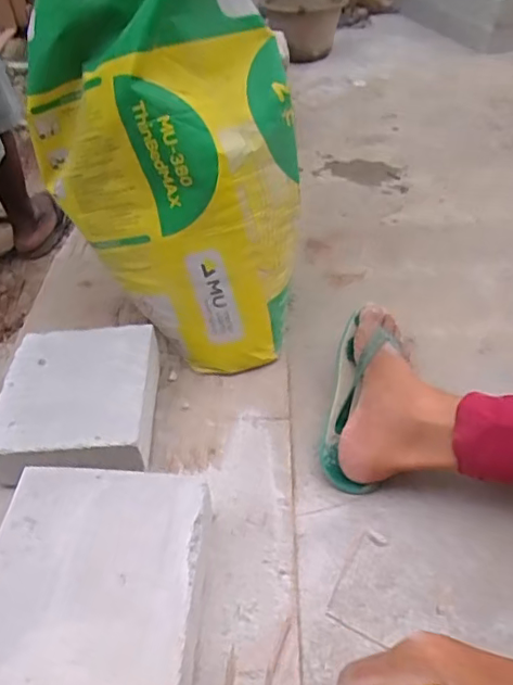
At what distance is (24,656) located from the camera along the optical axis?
0.496m

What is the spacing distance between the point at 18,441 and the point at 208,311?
0.873 ft

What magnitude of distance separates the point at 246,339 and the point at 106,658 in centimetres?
39.3

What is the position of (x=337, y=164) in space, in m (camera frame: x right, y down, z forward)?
(0.160, -0.354, 1.227)

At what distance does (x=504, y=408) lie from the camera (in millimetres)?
625

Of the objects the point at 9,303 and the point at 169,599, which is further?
the point at 9,303

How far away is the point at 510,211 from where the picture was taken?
110.5 centimetres

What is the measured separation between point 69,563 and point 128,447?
131 mm

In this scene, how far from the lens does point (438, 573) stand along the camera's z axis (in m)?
0.630

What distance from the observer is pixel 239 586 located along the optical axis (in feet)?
2.019

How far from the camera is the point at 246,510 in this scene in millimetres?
668

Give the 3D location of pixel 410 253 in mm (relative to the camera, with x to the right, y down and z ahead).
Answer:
(245, -144, 1011)

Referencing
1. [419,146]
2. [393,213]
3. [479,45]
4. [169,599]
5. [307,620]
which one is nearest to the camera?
[169,599]

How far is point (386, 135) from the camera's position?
4.310 feet

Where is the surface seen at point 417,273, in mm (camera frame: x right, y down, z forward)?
(246, -108, 975)

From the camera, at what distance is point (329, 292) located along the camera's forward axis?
944 millimetres

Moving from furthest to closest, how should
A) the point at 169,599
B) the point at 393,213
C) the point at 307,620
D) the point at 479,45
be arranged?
1. the point at 479,45
2. the point at 393,213
3. the point at 307,620
4. the point at 169,599

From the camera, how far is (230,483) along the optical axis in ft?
2.273

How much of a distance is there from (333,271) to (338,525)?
1.402 feet

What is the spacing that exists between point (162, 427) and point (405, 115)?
38.96 inches

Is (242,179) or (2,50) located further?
(2,50)

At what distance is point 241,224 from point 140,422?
257 millimetres
